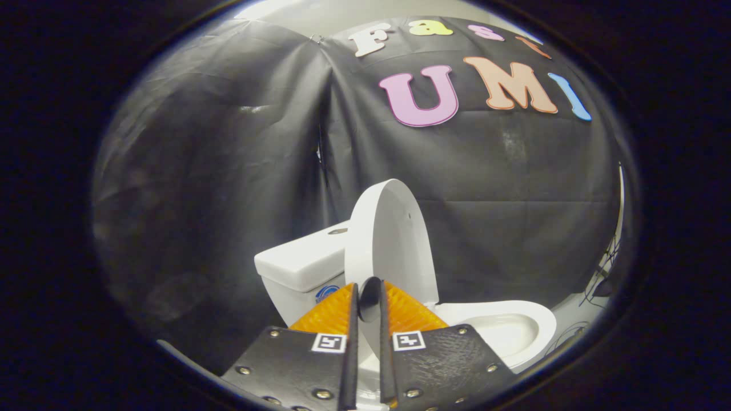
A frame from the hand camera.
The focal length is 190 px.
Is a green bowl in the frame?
No.

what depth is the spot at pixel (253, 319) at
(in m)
0.433 meters.

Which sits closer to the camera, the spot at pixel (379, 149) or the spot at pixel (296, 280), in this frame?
The spot at pixel (296, 280).

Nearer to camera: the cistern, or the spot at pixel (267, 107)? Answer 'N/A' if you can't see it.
The cistern.

